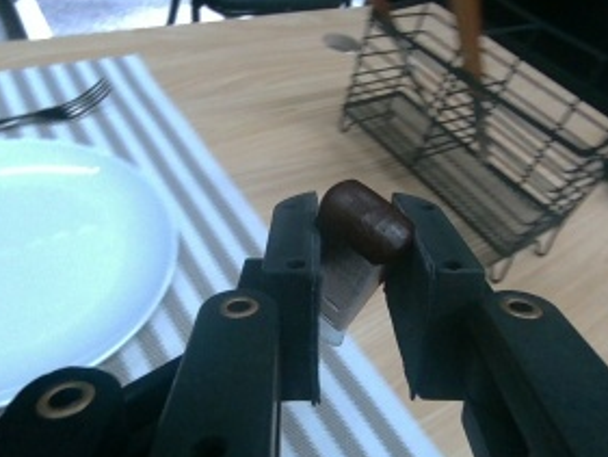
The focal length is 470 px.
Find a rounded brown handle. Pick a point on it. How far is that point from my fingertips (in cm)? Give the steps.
Where the fingertips would meet: pixel (349, 250), depth ≈ 11.4 cm
Rounded brown handle: pixel (366, 222), depth ≈ 9.1 cm
Forward = object depth - fingertip depth = 9.1 - 11.4 = -2.3 cm
Right of the fingertips ≈ 0.1 cm
Down from the fingertips ≈ -0.7 cm
Distance = √(forward² + right² + down²) = √((-2.3)² + 0.1² + (-0.7)²) = 2.4 cm
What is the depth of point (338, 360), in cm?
29.3
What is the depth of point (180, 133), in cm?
41.0
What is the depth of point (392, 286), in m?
0.10
